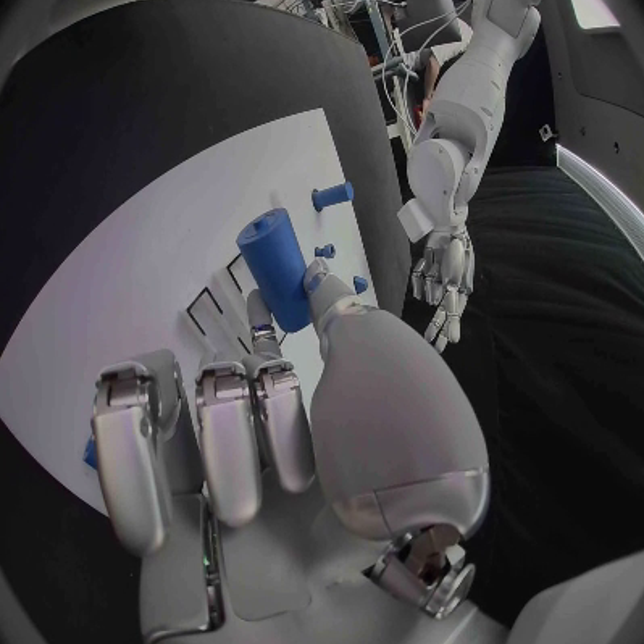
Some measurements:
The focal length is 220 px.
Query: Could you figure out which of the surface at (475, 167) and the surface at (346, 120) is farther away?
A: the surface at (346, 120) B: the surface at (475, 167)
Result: A
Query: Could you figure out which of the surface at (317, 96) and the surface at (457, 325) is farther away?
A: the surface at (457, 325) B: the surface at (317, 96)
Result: A
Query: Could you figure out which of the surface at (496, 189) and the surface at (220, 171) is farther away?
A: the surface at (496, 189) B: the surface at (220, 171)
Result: A
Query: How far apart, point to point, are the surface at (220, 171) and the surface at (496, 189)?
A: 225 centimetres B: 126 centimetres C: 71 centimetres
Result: A
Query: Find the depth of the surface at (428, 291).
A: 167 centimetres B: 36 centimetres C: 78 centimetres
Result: B
